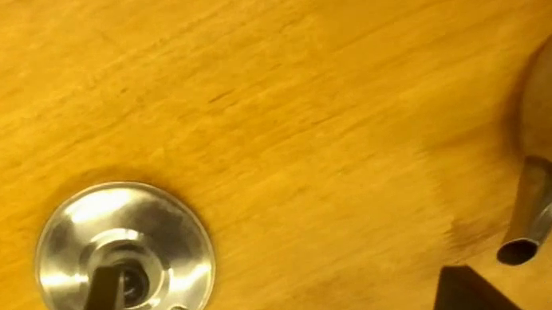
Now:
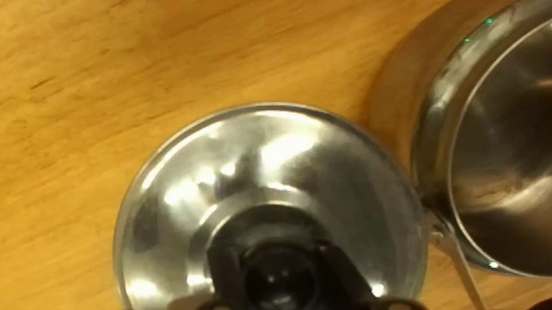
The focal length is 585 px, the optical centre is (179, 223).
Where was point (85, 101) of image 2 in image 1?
[258, 111]
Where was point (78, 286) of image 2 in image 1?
[243, 280]
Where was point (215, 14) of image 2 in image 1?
[376, 27]
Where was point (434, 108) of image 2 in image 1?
out of view
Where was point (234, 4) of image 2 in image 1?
[394, 17]
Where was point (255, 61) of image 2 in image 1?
[411, 67]
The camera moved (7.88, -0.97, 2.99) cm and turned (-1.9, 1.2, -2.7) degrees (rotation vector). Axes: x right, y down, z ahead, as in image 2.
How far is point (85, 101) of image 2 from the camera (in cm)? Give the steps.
In image 1: (258, 111)
Lens distortion: small
Without the rotation = (258, 111) rotated by (1.9, -1.2, 2.7) degrees = (252, 95)
Disparity in x = 252 − 85 = 167 px
Pixels from centre = 252 − 179 = 73 px
Depth = (focal length × move right − pixels from centre × move ahead) / disparity = (585 × 7.88 − 73 × 2.99) / 167 = (4609.8 − 218.27) / 167 = 4391.53 / 167 = 26.3 cm
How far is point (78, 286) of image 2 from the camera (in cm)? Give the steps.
In image 1: (243, 280)
Lens distortion: small
Without the rotation = (243, 280) rotated by (1.9, -1.2, 2.7) degrees = (228, 263)
Disparity in x = 228 − 78 = 150 px
Pixels from centre = 228 − 179 = 49 px
Depth = (focal length × move right − pixels from centre × move ahead) / disparity = (585 × 7.88 − 49 × 2.99) / 150 = (4609.8 − 146.51) / 150 = 4463.29 / 150 = 29.8 cm
